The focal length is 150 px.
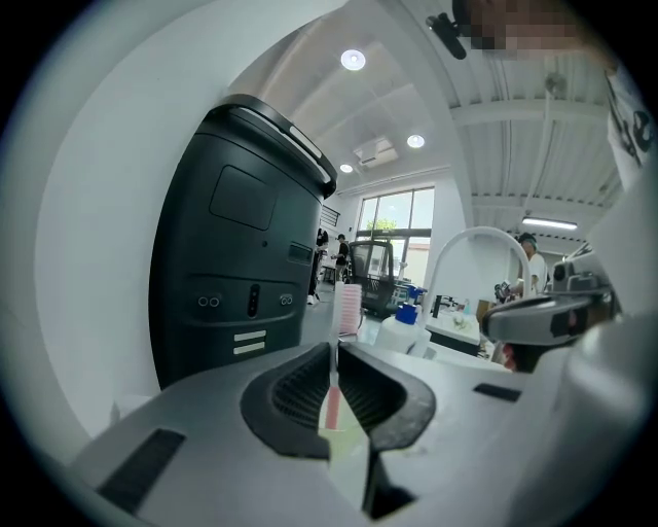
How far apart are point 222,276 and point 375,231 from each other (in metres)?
6.176

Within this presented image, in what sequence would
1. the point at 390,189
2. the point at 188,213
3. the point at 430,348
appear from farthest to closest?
the point at 390,189 > the point at 430,348 > the point at 188,213

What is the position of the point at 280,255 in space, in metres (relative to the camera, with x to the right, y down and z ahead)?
(-0.147, -0.021, 0.443)

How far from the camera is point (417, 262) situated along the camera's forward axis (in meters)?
4.591

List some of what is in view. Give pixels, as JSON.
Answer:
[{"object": "pink toothbrush", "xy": [349, 308]}]

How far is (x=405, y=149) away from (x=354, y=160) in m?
2.017

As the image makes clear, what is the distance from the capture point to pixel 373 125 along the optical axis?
371.1 centimetres

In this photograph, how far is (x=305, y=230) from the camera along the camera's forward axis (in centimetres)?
52.2

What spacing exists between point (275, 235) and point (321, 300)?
10.000 feet

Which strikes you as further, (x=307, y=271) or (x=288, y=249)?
(x=307, y=271)

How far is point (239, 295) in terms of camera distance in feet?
1.161

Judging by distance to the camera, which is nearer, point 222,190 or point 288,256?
point 222,190

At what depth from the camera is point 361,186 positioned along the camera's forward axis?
6.066 meters

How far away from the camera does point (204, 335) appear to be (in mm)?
288

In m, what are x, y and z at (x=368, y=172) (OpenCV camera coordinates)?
(1.587, -3.751, 5.787)

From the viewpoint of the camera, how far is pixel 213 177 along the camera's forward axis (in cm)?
26.8

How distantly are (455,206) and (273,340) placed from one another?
5.369 metres

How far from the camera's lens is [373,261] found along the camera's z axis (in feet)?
4.370
